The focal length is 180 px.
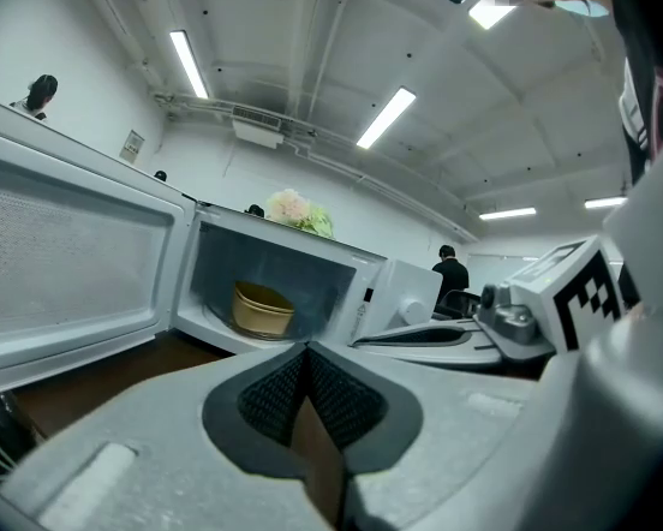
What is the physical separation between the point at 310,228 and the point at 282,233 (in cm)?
9.3

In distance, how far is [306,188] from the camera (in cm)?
346.0

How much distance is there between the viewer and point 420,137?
2.80m

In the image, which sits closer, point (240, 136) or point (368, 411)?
point (368, 411)

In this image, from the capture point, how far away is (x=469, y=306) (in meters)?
0.91

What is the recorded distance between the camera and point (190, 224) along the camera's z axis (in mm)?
239

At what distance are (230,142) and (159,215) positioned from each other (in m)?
4.15

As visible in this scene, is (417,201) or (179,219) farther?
(417,201)

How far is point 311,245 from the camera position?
0.930 ft

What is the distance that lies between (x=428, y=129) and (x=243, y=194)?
3669 millimetres

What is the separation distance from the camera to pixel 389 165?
347.2 centimetres

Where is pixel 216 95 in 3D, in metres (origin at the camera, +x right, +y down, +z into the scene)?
(-2.050, -3.164, 2.143)

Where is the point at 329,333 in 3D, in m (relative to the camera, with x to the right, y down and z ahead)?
(-0.002, 0.123, 0.320)

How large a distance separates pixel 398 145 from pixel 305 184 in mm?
2074

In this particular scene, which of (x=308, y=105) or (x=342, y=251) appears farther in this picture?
(x=308, y=105)

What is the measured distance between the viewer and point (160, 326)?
0.719 feet

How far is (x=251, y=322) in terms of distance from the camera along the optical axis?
0.985ft

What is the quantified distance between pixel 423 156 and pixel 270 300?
4.25 m

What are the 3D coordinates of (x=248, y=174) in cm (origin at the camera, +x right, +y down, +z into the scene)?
(-164.5, -181.8, 313.0)

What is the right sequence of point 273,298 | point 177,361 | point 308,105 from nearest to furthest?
point 177,361 → point 273,298 → point 308,105

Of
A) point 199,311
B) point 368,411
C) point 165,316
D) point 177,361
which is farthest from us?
point 199,311

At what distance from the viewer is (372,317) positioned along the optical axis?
0.29 m

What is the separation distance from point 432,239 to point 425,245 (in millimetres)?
285
